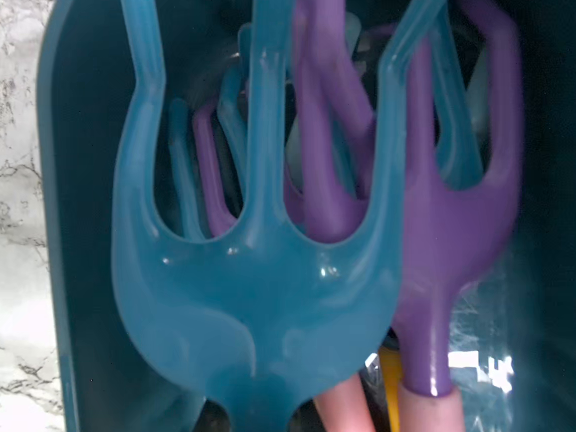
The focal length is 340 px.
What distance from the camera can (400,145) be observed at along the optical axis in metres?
0.094

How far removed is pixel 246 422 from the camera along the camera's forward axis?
73 millimetres

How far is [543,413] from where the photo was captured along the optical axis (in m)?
0.137

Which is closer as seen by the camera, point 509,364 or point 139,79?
point 139,79

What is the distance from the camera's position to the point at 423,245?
0.101m

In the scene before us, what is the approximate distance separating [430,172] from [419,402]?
2.50 inches

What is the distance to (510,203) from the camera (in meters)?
0.109

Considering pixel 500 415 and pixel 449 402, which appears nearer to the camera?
pixel 449 402

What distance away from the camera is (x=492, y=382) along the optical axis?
14.5 centimetres

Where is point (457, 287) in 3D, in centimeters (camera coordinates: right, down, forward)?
(4.9, 2.0, 10.3)

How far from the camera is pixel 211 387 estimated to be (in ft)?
0.244

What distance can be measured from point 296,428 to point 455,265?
6.2 cm

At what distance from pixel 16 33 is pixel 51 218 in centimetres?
15.4

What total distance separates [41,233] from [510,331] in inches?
9.21

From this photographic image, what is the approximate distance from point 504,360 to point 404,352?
0.215ft

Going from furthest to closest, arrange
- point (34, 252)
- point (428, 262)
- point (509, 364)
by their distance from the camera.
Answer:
point (34, 252), point (509, 364), point (428, 262)

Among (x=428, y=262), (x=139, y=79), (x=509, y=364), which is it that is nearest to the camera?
(x=139, y=79)

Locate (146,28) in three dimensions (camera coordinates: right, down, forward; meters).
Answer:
(-0.035, -0.043, 0.080)

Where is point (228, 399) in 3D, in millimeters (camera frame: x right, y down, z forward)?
(-13, 38, 73)

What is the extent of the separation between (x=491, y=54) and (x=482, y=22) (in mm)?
10

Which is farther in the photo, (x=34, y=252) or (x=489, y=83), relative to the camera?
(x=34, y=252)

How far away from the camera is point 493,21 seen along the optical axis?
11.0 centimetres

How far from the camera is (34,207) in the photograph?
180mm
